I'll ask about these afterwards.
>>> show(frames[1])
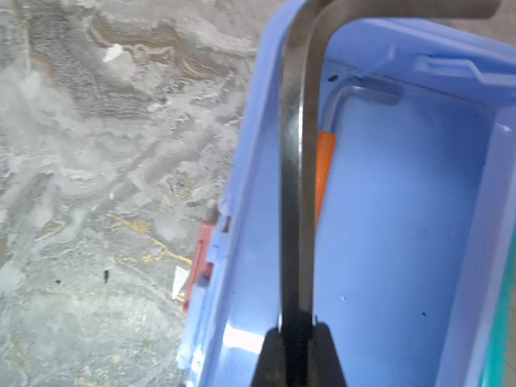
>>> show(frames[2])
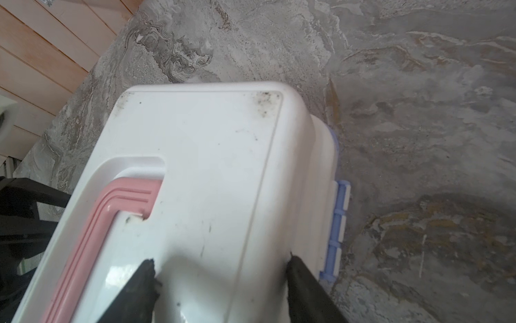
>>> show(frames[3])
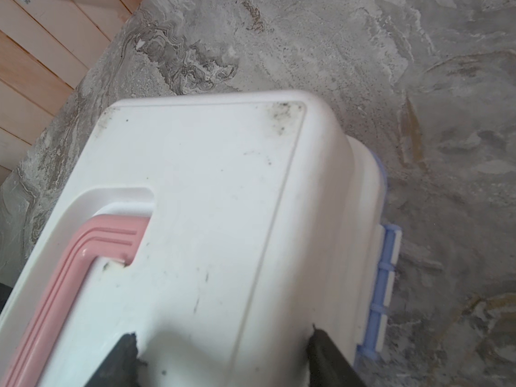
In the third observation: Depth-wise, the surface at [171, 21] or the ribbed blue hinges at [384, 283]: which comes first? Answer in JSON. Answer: {"value": "ribbed blue hinges at [384, 283]"}
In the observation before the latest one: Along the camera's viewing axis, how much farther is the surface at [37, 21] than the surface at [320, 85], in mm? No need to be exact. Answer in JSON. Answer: {"value_mm": 155}
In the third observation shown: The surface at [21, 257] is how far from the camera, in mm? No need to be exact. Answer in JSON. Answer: {"value_mm": 371}
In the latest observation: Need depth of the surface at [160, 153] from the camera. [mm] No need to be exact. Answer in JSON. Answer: {"value_mm": 124}
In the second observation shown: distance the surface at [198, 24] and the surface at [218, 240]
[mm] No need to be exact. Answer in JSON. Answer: {"value_mm": 376}
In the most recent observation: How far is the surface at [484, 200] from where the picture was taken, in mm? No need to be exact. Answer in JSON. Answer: {"value_mm": 190}
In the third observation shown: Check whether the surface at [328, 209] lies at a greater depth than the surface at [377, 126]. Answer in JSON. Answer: {"value": false}
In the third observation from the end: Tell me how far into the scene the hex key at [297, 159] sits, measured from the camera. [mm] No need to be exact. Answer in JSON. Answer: {"value_mm": 84}
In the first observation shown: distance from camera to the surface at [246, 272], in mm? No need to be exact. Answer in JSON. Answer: {"value_mm": 226}
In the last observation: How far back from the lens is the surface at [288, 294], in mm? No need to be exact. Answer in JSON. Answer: {"value_mm": 86}
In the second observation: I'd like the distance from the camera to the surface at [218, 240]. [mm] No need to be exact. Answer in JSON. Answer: {"value_mm": 89}
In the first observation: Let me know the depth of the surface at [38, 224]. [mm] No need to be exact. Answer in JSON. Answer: {"value_mm": 230}
